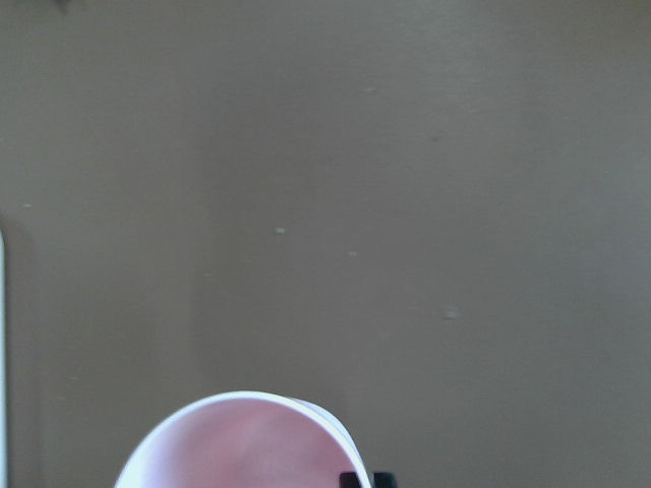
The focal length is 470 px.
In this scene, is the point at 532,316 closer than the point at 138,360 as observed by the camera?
Yes

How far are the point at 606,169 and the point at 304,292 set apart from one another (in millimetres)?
166

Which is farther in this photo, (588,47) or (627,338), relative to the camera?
(588,47)

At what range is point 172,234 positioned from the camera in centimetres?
27.0

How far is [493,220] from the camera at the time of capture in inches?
9.51

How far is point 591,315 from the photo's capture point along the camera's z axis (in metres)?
0.227

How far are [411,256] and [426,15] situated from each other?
0.136 m

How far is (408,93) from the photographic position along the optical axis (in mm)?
259

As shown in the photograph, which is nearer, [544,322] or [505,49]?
[544,322]

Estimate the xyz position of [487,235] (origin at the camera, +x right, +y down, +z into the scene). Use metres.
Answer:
(0.082, -0.004, 0.241)

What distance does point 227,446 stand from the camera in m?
0.211

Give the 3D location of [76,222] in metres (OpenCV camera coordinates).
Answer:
(-0.150, -0.012, 0.281)

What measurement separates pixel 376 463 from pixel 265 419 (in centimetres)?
6.2

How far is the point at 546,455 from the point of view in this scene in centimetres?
22.2

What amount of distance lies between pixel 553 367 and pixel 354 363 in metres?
0.097

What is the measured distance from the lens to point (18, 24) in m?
0.310

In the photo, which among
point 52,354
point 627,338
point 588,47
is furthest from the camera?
point 52,354

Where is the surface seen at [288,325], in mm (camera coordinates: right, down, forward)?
(-21, 45, 251)

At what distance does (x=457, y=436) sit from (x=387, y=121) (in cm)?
16.7

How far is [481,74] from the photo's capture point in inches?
9.98

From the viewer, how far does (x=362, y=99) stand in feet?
0.862

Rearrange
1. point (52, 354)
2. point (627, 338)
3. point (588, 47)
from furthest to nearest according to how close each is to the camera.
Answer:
point (52, 354) > point (588, 47) > point (627, 338)

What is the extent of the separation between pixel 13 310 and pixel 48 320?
0.081 feet
